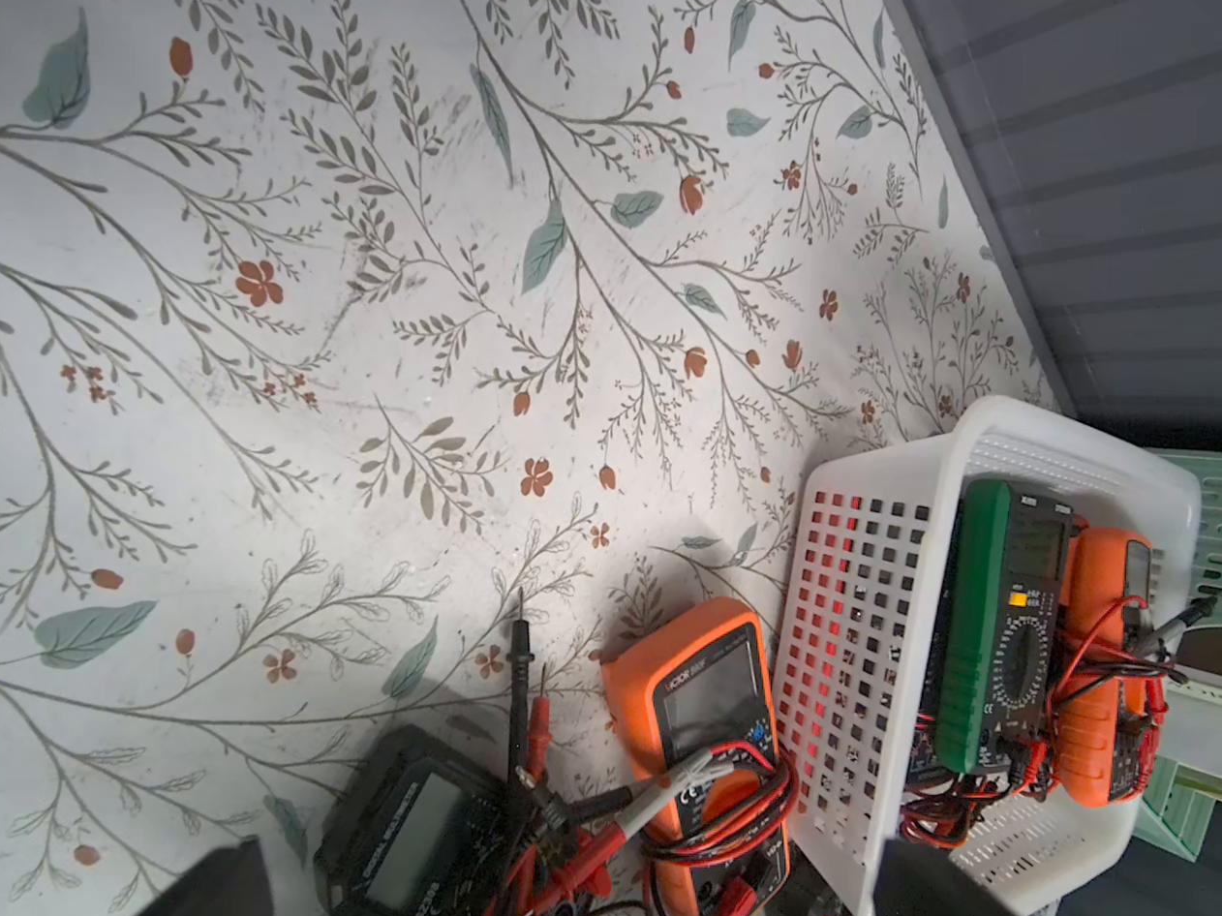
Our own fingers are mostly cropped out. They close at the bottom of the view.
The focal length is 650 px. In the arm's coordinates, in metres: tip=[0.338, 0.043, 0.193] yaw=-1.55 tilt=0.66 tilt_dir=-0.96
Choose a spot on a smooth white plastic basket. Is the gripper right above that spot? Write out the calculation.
Smooth white plastic basket: at (876, 508)
Spot straight below the gripper: (305, 605)
Gap right in the image ~ 0.257 m
Gap up in the image ~ 0.023 m
Image right, in the arm's axes = (cos(yaw), sin(yaw)) = (cos(-1.55), sin(-1.55)) = (0.021, -1.000)
Image up, in the arm's axes = (-sin(yaw), cos(yaw)) = (1.000, 0.021)
Move = gap right * image right + gap up * image up = 0.257 * (0.021, -1.000) + 0.023 * (1.000, 0.021) = (0.028, -0.257) m
Goal = tip + move = (0.338, 0.043) + (0.028, -0.257) = (0.366, -0.214) m
Length of the move = sqrt(0.028**2 + (-0.257)**2) = 0.259 m
Lined up (within 0.02 m)? 0.259 >= 0.02, so no
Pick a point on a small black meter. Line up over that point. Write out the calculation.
Small black meter: at (418, 819)
Spot straight below the gripper: (305, 605)
Gap right in the image ~ 0.031 m
Gap up in the image ~ -0.078 m
Image right, in the arm's axes = (cos(yaw), sin(yaw)) = (cos(-1.55), sin(-1.55)) = (0.021, -1.000)
Image up, in the arm's axes = (-sin(yaw), cos(yaw)) = (1.000, 0.021)
Move = gap right * image right + gap up * image up = 0.031 * (0.021, -1.000) + (-0.078) * (1.000, 0.021) = (-0.077, -0.033) m
Goal = tip + move = (0.338, 0.043) + (-0.077, -0.033) = (0.261, 0.010) m
Length of the move = sqrt((-0.077)**2 + (-0.033)**2) = 0.084 m
Lined up before the move (within 0.02 m)? 0.084 >= 0.02, so no
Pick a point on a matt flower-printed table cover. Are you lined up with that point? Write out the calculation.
Matt flower-printed table cover: at (230, 303)
Spot straight below the gripper: (305, 605)
Gap right in the image ~ -0.020 m
Gap up in the image ~ 0.100 m
Image right, in the arm's axes = (cos(yaw), sin(yaw)) = (cos(-1.55), sin(-1.55)) = (0.021, -1.000)
Image up, in the arm's axes = (-sin(yaw), cos(yaw)) = (1.000, 0.021)
Move = gap right * image right + gap up * image up = -0.020 * (0.021, -1.000) + 0.100 * (1.000, 0.021) = (0.100, 0.022) m
Goal = tip + move = (0.338, 0.043) + (0.100, 0.022) = (0.438, 0.065) m
Length of the move = sqrt(0.100**2 + 0.022**2) = 0.102 m
Lined up (within 0.02 m)? 0.102 >= 0.02, so no
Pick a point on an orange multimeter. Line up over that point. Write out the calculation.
Orange multimeter: at (689, 687)
Spot straight below the gripper: (305, 605)
Gap right in the image ~ 0.158 m
Gap up in the image ~ -0.050 m
Image right, in the arm's axes = (cos(yaw), sin(yaw)) = (cos(-1.55), sin(-1.55)) = (0.021, -1.000)
Image up, in the arm's axes = (-sin(yaw), cos(yaw)) = (1.000, 0.021)
Move = gap right * image right + gap up * image up = 0.158 * (0.021, -1.000) + (-0.050) * (1.000, 0.021) = (-0.047, -0.159) m
Goal = tip + move = (0.338, 0.043) + (-0.047, -0.159) = (0.291, -0.116) m
Length of the move = sqrt((-0.047)**2 + (-0.159)**2) = 0.166 m
Lined up before the move (within 0.02 m)? 0.166 >= 0.02, so no
